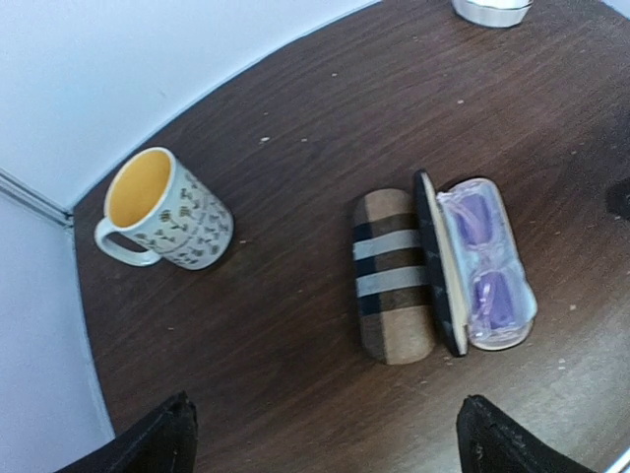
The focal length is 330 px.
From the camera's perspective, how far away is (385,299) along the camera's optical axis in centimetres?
26.0

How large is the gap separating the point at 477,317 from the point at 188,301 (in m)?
0.298

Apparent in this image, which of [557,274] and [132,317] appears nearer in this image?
[557,274]

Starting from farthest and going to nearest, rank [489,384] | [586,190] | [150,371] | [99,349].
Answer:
1. [99,349]
2. [150,371]
3. [586,190]
4. [489,384]

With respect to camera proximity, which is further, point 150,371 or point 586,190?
point 150,371

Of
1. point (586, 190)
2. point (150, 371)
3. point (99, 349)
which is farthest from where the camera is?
point (99, 349)

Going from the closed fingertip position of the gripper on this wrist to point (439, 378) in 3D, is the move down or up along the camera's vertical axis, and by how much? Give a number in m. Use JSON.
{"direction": "down", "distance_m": 0.062}

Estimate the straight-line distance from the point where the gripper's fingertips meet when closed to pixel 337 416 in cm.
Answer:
20.3

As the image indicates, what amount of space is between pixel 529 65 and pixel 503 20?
96 millimetres

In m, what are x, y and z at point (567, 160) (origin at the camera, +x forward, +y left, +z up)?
(0.297, -0.276, 0.097)

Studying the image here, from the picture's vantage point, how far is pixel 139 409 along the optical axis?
0.316 meters

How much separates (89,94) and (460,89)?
21.46 inches

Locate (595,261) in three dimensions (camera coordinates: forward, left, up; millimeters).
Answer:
(254, -270, -15)

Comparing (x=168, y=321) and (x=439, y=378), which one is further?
(x=168, y=321)

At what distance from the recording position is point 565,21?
1.230ft

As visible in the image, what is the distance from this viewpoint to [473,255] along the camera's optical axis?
268 mm

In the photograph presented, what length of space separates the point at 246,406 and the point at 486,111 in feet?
1.383

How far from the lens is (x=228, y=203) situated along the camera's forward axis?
1.266 ft

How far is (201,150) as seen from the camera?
0.436m

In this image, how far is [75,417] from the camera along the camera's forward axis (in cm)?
31.6

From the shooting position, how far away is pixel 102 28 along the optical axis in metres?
0.331

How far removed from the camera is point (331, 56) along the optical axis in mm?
445

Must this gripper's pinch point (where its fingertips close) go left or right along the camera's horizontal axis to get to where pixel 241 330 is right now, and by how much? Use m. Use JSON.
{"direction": "left", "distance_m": 0.085}

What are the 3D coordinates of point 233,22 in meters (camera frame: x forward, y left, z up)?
(0.434, 0.144, 0.358)

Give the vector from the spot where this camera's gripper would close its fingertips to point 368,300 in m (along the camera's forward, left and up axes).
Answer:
(0.174, -0.035, 0.009)

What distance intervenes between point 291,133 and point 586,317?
0.391 meters

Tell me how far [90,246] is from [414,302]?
0.479 metres
